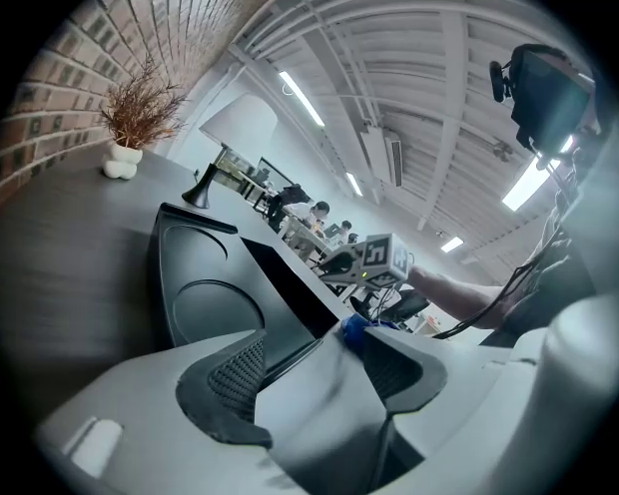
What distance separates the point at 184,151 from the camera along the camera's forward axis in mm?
2184

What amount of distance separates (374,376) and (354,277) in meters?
0.219

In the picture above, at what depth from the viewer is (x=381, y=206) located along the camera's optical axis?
435.2 cm

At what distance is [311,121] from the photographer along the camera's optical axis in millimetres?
2865

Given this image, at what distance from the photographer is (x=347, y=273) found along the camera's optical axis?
1.013 feet

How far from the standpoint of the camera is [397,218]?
4151 millimetres

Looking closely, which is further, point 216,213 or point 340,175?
point 340,175

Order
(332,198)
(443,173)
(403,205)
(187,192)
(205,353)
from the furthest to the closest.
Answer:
(332,198) > (403,205) > (443,173) > (187,192) > (205,353)

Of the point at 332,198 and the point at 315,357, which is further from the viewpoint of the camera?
the point at 332,198

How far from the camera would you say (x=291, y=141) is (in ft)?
10.909

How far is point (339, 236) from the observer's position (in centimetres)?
200.3

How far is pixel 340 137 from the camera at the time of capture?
288.8 cm

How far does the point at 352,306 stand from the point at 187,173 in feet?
6.266

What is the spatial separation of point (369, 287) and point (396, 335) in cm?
20.1

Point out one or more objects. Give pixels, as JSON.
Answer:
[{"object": "cloth", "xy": [353, 332]}]

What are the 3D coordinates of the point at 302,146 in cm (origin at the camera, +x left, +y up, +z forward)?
(20.2, 267.2, 355.1)

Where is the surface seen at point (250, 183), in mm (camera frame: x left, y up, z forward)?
(1403, 1529, 3293)

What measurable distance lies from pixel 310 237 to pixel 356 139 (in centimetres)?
240.3
